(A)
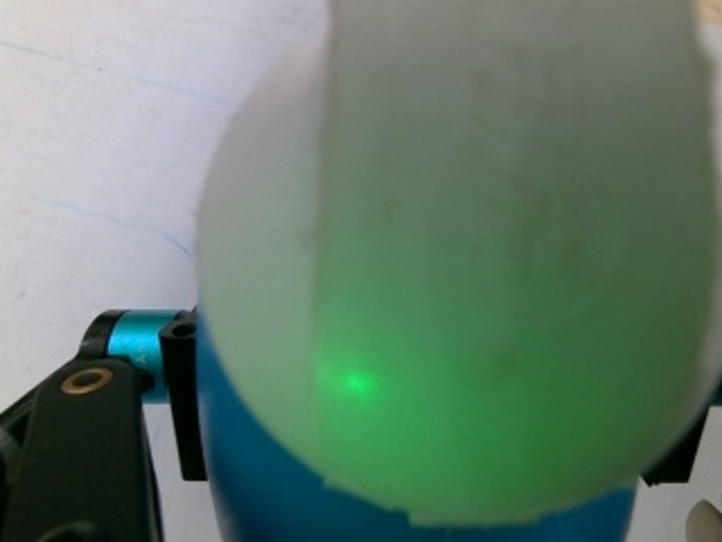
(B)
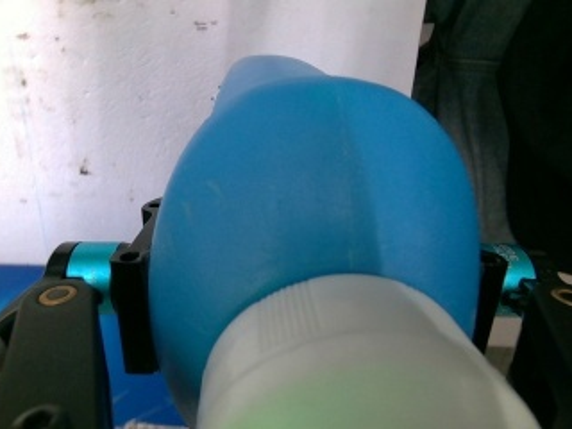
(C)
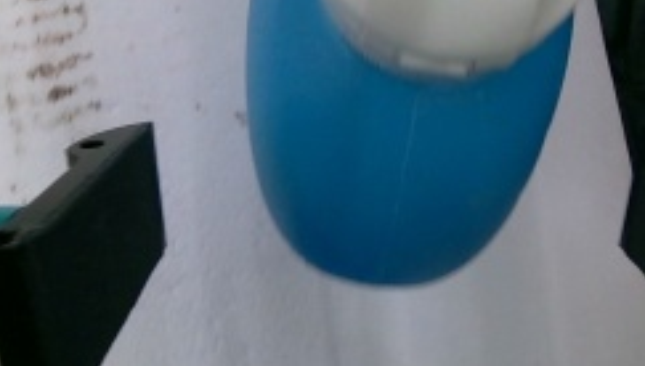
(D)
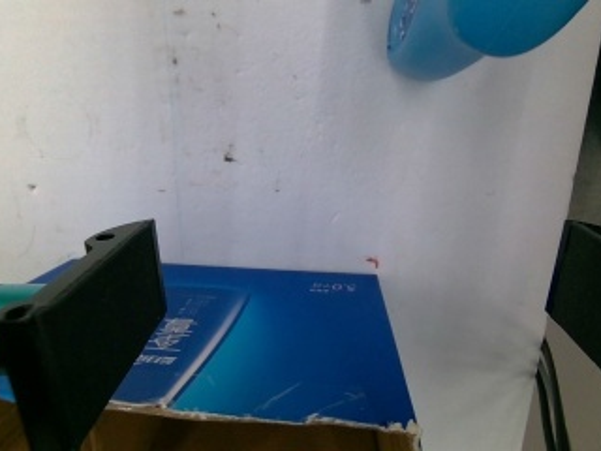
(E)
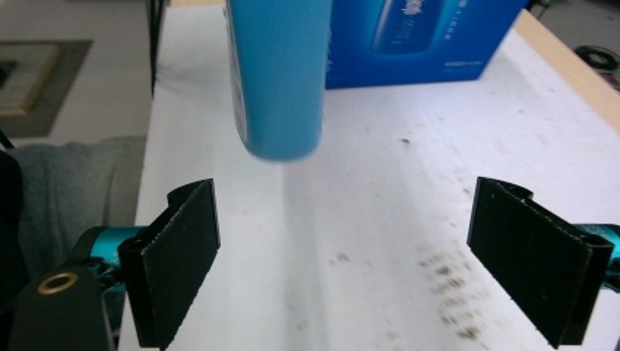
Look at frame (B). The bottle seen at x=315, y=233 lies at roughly 7.6 centimetres from the camera.
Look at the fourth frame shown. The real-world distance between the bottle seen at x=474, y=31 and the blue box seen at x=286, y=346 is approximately 17.1 centimetres.
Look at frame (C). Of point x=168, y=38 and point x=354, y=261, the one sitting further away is point x=168, y=38.
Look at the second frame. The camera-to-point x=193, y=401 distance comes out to 8.3 centimetres.
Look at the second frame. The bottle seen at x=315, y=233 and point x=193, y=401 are 4.5 centimetres apart.
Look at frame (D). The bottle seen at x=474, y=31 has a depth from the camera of 13.8 centimetres.
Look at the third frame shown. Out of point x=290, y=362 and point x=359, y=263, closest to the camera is point x=359, y=263.
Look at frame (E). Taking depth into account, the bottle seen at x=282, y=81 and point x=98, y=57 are 164.0 centimetres apart.
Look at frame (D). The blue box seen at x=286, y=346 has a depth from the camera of 22.1 centimetres.
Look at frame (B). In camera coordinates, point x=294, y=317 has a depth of 6.4 centimetres.
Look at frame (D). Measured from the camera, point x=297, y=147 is 30.0 centimetres away.
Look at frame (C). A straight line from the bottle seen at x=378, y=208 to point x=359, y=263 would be 1.3 centimetres long.
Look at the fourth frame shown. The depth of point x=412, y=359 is 33.9 centimetres.
